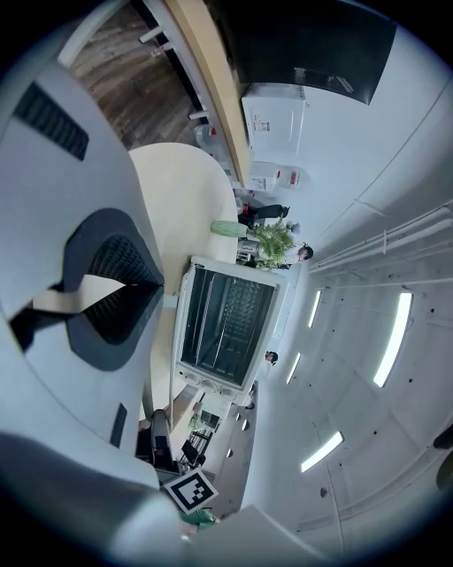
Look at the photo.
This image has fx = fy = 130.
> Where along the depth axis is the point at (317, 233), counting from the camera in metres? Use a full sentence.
The picture puts the point at (317, 233) at a depth of 2.92 metres.
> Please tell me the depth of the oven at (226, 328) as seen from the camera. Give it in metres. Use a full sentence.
From where the picture was taken, the oven at (226, 328) is about 0.60 metres away.
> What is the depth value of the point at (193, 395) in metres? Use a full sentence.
Seen from the camera, the point at (193, 395) lies at a depth of 0.87 metres.
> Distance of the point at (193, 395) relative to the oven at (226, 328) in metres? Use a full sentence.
The distance of the oven at (226, 328) from the point at (193, 395) is about 0.78 metres.
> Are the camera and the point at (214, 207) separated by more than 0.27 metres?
yes
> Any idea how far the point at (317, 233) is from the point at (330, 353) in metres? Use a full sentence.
Taking depth into account, the point at (317, 233) and the point at (330, 353) are 3.82 metres apart.
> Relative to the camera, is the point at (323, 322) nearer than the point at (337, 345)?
no
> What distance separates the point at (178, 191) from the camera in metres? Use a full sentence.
From the viewpoint of this photo, the point at (178, 191) is 0.27 metres away.
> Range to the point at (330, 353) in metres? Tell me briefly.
The depth of the point at (330, 353) is 3.54 metres.
